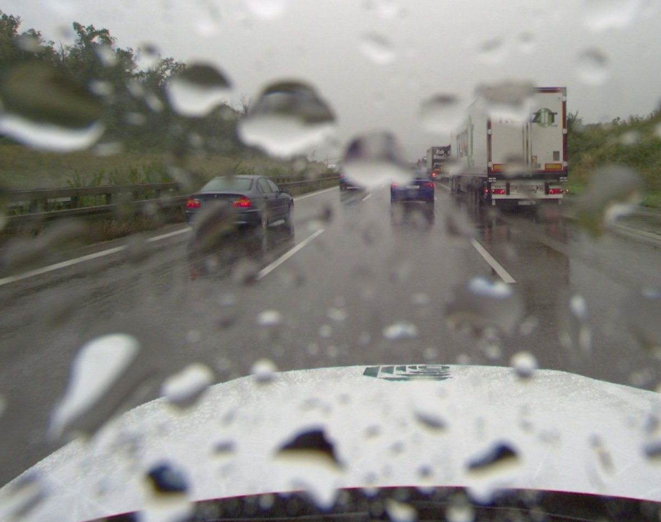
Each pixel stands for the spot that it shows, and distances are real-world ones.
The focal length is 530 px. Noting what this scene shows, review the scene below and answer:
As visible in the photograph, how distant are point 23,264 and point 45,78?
78232 millimetres

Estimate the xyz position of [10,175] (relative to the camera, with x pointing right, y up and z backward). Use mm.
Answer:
(-26634, 7560, -48332)

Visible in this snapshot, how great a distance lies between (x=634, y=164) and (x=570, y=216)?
16748mm

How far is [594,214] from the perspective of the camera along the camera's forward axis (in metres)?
15.6

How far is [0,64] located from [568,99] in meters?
72.0

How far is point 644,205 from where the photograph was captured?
59.3 ft

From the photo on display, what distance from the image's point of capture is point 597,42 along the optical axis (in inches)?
577

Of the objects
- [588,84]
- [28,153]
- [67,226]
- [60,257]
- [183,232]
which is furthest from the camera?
[28,153]

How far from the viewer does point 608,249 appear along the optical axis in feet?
49.8

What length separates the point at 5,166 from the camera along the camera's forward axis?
162 feet

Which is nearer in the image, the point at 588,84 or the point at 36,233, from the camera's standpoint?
the point at 36,233

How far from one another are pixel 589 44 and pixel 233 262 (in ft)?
40.1

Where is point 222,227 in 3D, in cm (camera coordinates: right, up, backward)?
(-230, 80, -1222)

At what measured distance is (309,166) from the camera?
40.0 meters

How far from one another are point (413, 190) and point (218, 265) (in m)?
9.92

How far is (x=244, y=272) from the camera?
486 inches

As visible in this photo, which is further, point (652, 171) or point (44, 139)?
point (44, 139)

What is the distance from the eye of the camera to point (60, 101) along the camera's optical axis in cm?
7929

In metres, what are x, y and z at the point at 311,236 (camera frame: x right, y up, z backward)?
(-0.34, 0.60, -12.42)

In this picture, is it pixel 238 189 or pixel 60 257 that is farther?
pixel 238 189

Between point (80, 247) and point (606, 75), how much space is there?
14.8 metres

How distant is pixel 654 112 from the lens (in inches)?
1353

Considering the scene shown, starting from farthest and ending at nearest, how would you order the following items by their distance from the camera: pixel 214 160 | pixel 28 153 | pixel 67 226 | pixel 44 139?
pixel 44 139 → pixel 28 153 → pixel 67 226 → pixel 214 160
